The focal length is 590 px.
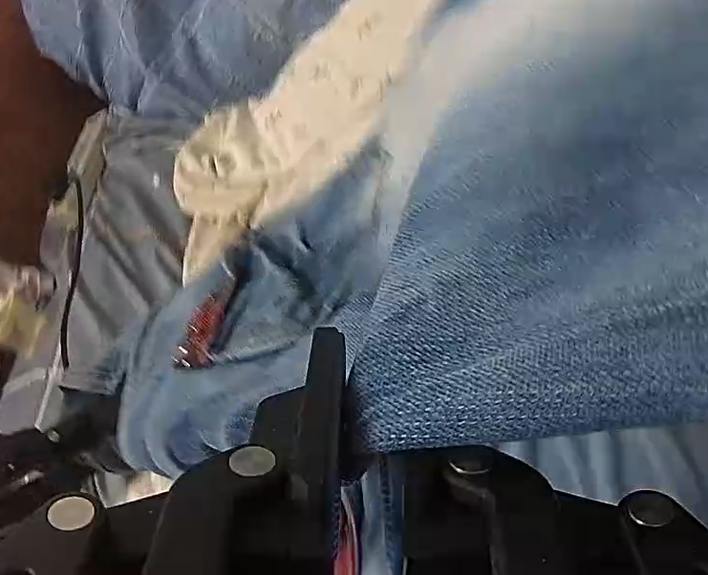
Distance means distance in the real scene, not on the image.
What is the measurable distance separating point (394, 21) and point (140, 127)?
0.419 m

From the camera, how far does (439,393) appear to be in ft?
0.314

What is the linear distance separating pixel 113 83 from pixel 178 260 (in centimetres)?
28.4

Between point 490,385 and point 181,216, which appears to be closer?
point 490,385

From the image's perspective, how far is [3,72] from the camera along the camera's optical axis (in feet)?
2.567

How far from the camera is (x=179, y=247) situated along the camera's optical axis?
0.569m

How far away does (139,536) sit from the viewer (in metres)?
0.073

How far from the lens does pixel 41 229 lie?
2.512ft

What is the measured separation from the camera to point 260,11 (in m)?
0.493

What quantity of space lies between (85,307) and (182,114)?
0.803 ft

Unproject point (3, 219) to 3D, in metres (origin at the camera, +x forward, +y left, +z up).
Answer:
(0.740, 0.502, 0.080)

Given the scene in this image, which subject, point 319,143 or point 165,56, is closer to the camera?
point 319,143

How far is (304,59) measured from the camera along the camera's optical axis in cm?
47.6

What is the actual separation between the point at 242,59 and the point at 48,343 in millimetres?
390

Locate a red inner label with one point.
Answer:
(207, 321)

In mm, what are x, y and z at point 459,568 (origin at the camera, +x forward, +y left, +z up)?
(73, -14, -39)

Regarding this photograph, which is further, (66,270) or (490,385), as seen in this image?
(66,270)

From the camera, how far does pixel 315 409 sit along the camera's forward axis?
3.80 inches
